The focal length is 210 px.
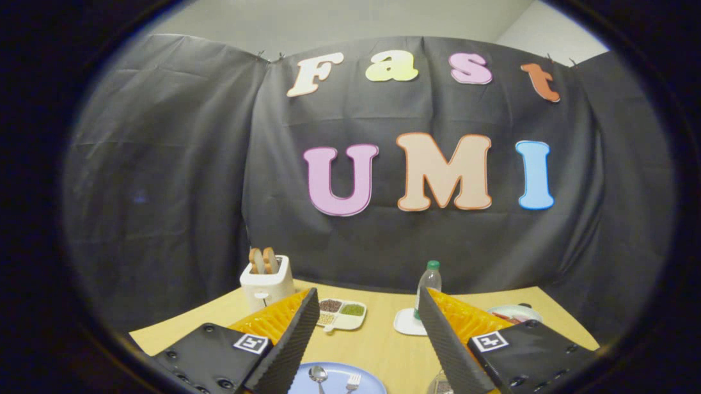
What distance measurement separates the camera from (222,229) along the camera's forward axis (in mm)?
901

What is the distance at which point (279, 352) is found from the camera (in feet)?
0.198

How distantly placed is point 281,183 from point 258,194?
15.9 centimetres

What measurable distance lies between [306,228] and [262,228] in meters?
0.260

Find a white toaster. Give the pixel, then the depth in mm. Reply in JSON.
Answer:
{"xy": [267, 284], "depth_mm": 461}

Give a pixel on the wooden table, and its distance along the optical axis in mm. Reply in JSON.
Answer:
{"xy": [382, 353], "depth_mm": 351}

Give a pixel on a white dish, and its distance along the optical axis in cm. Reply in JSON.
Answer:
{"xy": [513, 313], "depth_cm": 37.2}

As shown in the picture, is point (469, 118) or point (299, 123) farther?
point (299, 123)

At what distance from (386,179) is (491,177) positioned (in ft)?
1.297

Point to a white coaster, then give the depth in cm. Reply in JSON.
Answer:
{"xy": [407, 322], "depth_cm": 47.5}

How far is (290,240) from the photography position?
0.904m

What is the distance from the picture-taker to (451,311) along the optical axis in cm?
9.4

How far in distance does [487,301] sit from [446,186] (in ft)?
1.648

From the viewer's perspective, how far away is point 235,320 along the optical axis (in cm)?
44.1

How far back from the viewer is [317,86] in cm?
88.8

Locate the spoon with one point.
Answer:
(319,378)

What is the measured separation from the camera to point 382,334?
17.06 inches

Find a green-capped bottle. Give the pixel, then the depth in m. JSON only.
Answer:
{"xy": [430, 281], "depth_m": 0.447}

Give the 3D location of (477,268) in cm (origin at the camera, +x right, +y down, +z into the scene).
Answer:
(47.1, 30.7, 63.7)

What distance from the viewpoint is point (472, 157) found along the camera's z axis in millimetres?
656

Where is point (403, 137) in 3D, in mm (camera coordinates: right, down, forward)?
(196, -259, 744)

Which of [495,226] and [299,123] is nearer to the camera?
[495,226]
